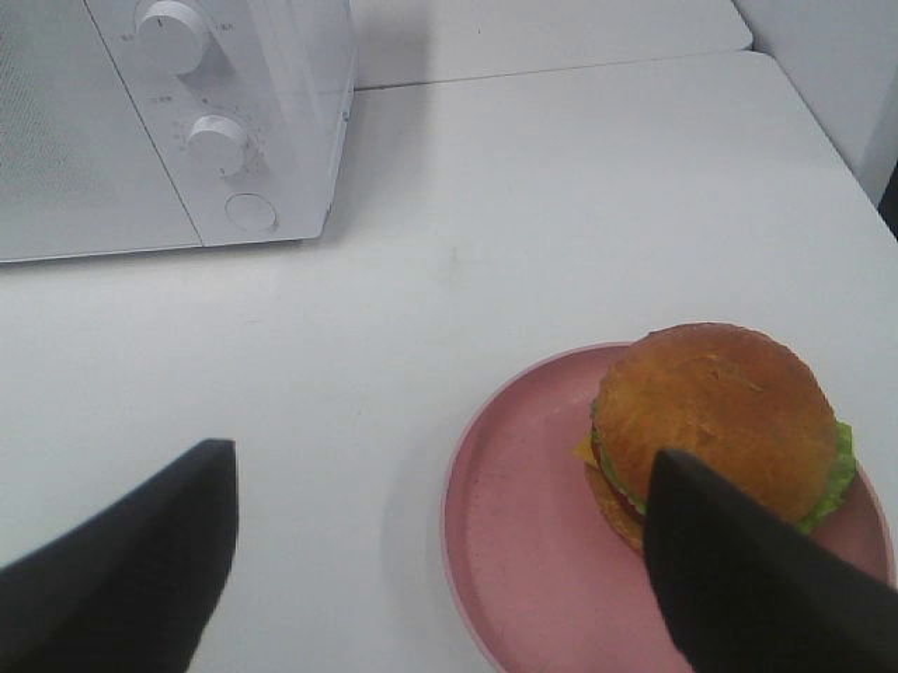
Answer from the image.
For the fingers to line up with the burger, the hand should shift eleven centimetres to the right.
Along the tool axis, the burger sits beyond the tool tip by fifteen centimetres.
To line up with the pink plate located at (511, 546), the gripper must shift right.
To be level with the pink plate, the gripper must still advance nineteen centimetres.
The up/down offset of the pink plate from the tool axis, in the end effector's frame, is seventeen centimetres down.
